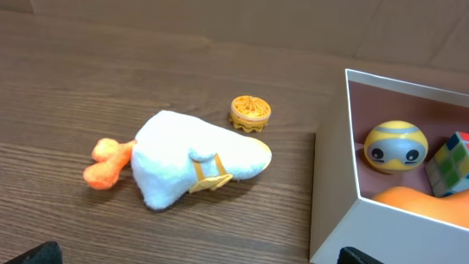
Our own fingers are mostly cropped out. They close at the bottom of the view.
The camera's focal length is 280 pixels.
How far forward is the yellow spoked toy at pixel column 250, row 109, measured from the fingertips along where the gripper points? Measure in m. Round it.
0.28 meters
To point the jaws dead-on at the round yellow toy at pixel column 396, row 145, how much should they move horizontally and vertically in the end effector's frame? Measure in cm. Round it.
20 centimeters right and 5 centimeters down
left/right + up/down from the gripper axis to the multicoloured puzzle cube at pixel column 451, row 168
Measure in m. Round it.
0.26 meters right and 0.07 meters down
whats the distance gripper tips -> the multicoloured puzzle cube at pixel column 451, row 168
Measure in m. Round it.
0.33 meters
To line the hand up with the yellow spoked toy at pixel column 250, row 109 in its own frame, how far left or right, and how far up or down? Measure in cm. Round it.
6 centimeters right and 3 centimeters down
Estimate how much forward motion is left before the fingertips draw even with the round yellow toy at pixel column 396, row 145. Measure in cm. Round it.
20 centimeters
